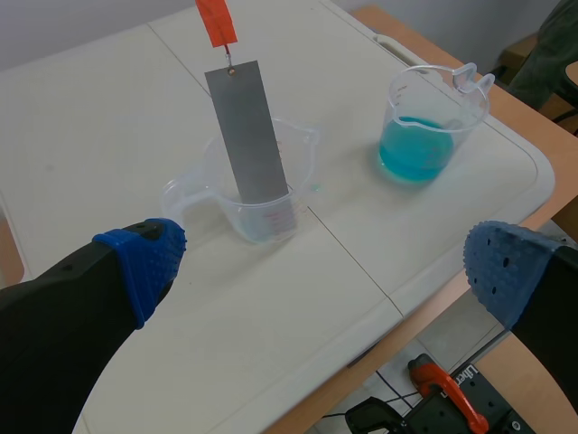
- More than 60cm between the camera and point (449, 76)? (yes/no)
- no
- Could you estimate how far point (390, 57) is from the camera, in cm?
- 49.8cm
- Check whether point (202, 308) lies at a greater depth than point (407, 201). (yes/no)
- no
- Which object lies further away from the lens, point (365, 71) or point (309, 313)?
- point (365, 71)
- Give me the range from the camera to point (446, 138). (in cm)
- 33.1cm
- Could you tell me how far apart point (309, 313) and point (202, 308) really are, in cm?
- 9.3cm
